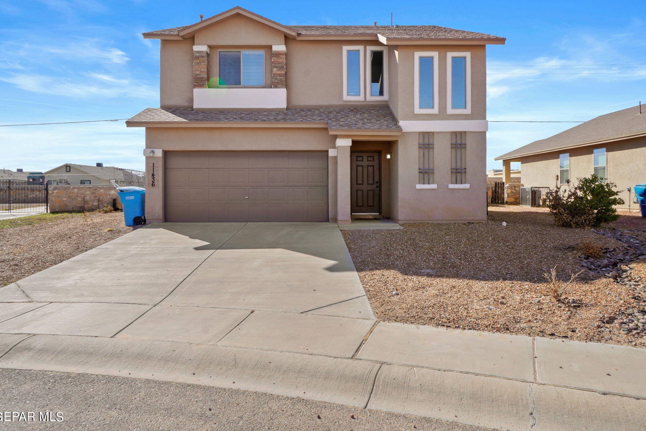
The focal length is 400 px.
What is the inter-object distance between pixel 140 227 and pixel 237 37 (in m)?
7.15

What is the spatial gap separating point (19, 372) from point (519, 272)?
726 centimetres

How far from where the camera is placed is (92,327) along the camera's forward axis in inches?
196

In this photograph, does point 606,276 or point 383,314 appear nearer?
point 383,314

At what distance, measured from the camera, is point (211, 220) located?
1337 cm

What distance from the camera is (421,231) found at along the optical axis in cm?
1106

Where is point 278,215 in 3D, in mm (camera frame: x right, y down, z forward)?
(-1481, 10, 13349)

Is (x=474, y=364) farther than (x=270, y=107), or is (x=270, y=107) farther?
(x=270, y=107)

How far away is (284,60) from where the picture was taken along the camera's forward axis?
45.1 ft

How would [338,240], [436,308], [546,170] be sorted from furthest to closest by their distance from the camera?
[546,170] → [338,240] → [436,308]

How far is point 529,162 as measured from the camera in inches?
979

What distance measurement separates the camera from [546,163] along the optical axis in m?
23.2

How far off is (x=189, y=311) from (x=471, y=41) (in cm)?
1132

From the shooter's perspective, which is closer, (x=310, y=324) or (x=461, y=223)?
(x=310, y=324)

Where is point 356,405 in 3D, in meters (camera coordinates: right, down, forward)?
(0.28, 1.60, 3.39)

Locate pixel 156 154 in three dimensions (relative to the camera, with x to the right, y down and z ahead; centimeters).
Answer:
(-532, -196, 1292)

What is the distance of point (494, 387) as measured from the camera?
3522mm

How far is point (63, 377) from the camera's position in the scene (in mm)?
3868

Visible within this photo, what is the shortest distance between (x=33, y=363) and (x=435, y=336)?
431 centimetres

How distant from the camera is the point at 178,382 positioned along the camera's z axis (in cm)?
376

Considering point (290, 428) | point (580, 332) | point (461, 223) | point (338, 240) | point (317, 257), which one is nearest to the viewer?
point (290, 428)

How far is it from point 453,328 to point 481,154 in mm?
9241

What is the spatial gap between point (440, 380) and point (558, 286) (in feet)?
10.3
